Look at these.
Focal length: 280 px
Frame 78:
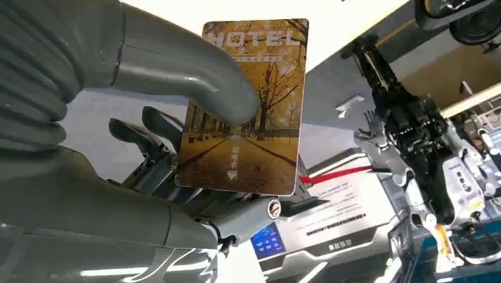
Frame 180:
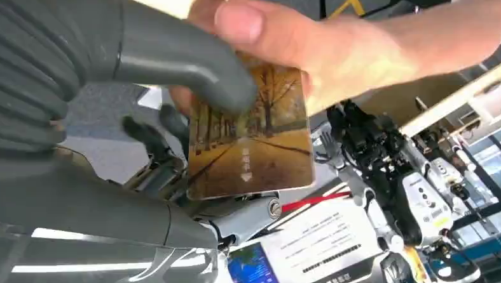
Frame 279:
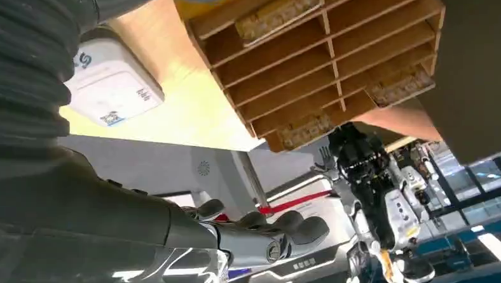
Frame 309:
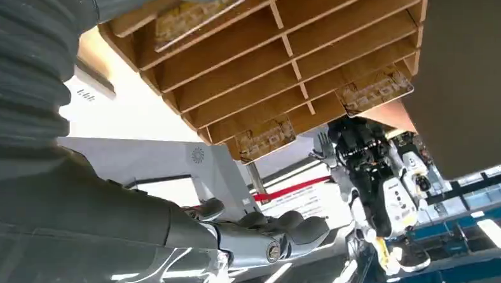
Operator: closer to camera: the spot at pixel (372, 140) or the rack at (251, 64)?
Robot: rack at (251, 64)
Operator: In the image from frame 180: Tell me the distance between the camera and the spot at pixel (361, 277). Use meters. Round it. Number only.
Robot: 6.9
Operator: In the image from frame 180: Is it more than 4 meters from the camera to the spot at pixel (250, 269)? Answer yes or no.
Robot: yes
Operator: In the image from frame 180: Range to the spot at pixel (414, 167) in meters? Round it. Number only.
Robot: 1.8
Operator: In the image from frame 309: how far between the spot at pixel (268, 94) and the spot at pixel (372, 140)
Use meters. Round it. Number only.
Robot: 2.1
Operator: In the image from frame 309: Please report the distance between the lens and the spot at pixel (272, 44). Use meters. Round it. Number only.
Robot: 0.2
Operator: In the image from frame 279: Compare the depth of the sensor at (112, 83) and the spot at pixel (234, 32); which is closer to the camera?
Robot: spot at pixel (234, 32)
